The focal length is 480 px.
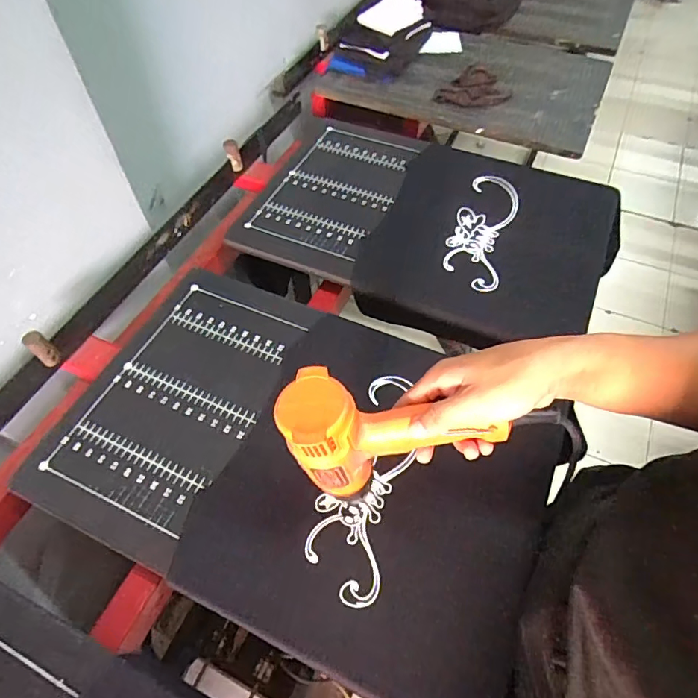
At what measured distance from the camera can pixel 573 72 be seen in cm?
113.6

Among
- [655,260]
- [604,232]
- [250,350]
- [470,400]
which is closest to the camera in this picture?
[470,400]

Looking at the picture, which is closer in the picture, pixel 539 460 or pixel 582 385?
pixel 582 385

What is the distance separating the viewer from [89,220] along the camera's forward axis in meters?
0.74

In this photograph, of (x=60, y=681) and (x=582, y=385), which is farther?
(x=60, y=681)

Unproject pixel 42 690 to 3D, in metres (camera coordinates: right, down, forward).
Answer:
(-0.300, 0.333, 0.467)

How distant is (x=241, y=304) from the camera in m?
0.74

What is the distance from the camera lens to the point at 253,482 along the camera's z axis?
0.58 metres

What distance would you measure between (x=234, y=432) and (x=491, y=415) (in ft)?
1.21

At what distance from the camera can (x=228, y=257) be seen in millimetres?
913

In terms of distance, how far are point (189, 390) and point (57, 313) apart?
268mm

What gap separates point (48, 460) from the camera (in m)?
0.60

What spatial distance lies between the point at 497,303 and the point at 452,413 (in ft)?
1.44

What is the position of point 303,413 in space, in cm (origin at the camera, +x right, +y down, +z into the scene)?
(-3.6, 5.0, 37.1)

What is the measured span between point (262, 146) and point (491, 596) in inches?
35.15

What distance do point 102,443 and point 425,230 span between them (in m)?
0.59

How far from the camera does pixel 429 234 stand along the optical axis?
2.694ft

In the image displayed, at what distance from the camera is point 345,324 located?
2.325 ft

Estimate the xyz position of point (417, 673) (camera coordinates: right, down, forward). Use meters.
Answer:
(0.068, 0.321, 0.474)

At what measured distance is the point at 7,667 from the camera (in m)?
0.48

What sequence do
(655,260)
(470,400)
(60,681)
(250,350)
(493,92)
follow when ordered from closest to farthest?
(470,400)
(60,681)
(250,350)
(493,92)
(655,260)

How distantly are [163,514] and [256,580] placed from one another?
0.14 m

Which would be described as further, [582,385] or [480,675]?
[480,675]
